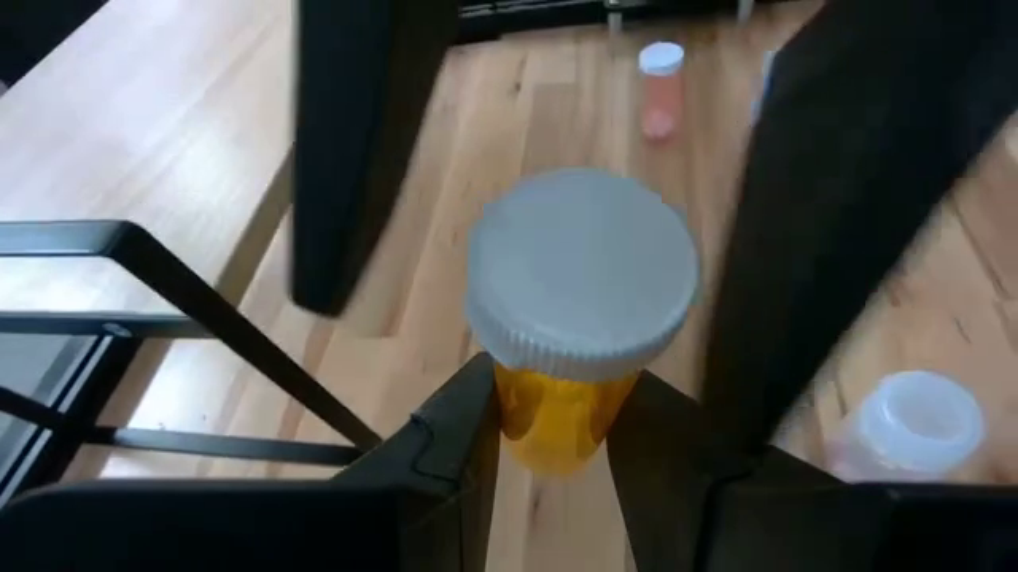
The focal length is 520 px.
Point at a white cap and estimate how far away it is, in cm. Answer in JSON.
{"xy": [581, 267], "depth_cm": 6.2}
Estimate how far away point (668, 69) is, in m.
0.314
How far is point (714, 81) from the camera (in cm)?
38.5
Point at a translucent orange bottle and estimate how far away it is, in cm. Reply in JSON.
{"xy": [662, 54], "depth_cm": 31.7}
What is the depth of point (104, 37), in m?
0.279
